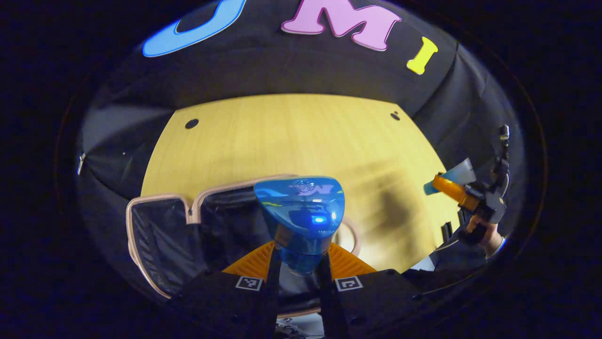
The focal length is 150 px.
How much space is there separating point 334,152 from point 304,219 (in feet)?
1.204

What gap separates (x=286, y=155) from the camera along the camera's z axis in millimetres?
379

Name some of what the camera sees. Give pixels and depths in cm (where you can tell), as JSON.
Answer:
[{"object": "translucent blue bottle", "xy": [301, 211], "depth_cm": 6.4}, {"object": "open suitcase", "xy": [160, 235]}, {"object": "yellow wooden table", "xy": [301, 137], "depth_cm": 41.6}]

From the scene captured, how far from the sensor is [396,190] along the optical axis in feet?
1.260

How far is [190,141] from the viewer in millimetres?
346

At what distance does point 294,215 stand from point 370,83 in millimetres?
645

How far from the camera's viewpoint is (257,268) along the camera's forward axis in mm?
75

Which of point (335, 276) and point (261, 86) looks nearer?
point (335, 276)

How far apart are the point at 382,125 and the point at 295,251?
1.973 ft

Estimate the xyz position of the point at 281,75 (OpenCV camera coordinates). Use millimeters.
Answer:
(-73, -355, 389)

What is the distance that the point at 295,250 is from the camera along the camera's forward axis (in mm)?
80

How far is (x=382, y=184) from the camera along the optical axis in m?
0.383

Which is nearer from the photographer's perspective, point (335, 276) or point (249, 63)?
point (335, 276)

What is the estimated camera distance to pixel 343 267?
0.261 ft

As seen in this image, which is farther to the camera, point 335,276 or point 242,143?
point 242,143

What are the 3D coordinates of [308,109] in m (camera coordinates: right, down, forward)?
(0.015, -0.244, 0.478)

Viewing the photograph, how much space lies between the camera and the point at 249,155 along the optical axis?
36.0cm

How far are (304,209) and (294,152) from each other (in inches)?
13.11
